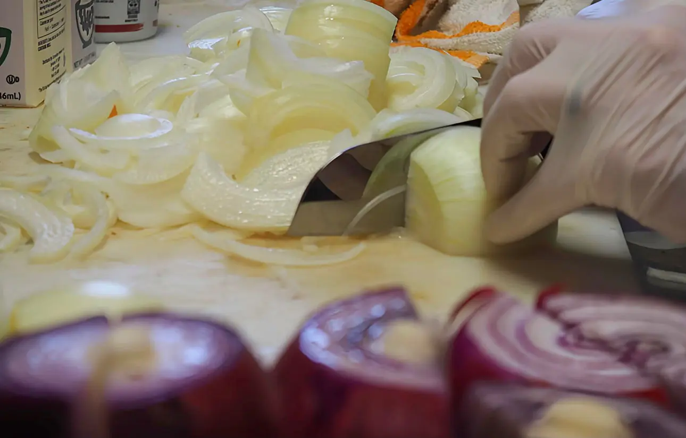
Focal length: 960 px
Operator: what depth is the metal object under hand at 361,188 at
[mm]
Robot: About 465 millimeters.
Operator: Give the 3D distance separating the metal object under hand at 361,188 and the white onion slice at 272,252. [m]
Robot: That's roughly 0.056 meters.
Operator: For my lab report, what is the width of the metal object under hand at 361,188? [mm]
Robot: Best guess: 44 millimeters.
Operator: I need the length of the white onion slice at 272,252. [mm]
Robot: It's 76 millimeters long.
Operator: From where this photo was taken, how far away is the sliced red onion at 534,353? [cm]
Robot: About 31.1 centimeters from the camera.
